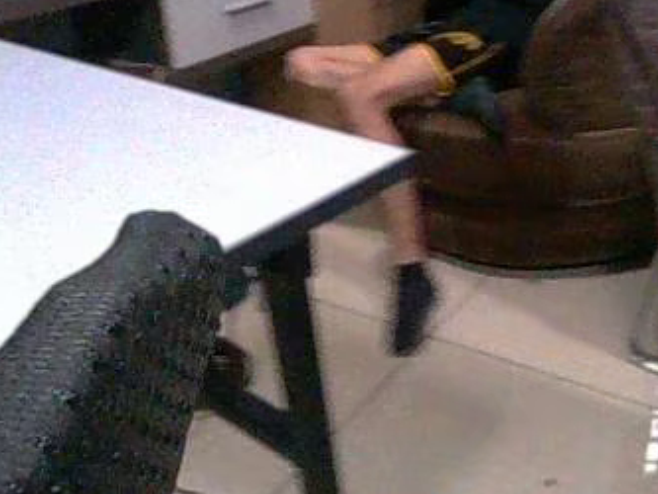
I need to know if pixel (297, 200) is closer than 10 inches to the camera.
A. No
B. Yes
-> A. No
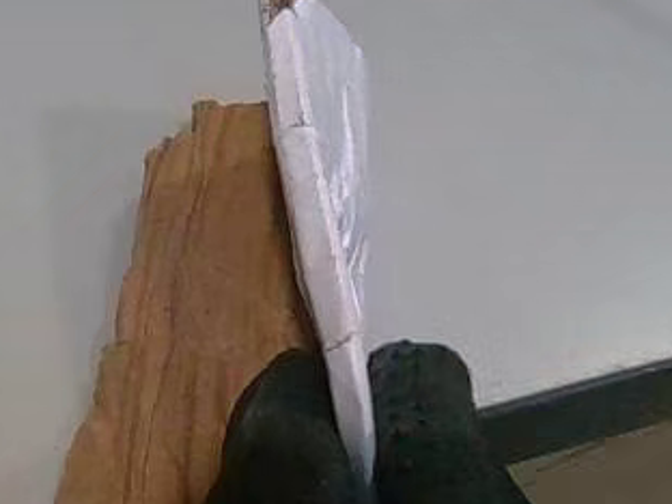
I need to know if pixel (33, 410) is closer than 9 inches to the camera.
A. Yes
B. No
-> A. Yes
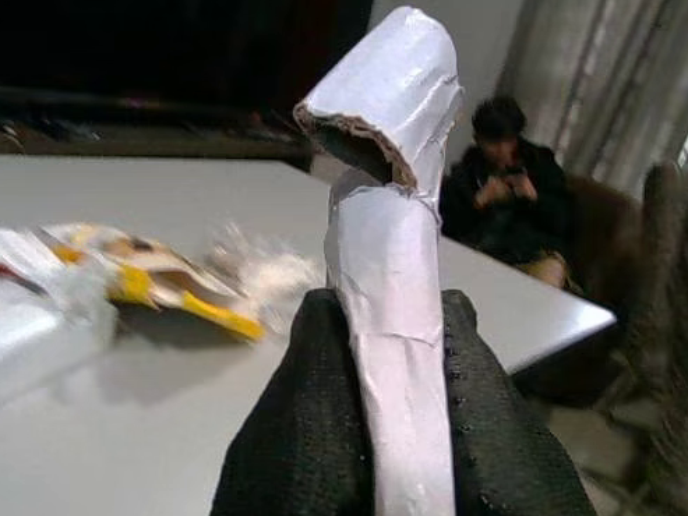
I need to know if pixel (394, 395) is closer than 3 inches to the camera.
A. Yes
B. No
-> A. Yes
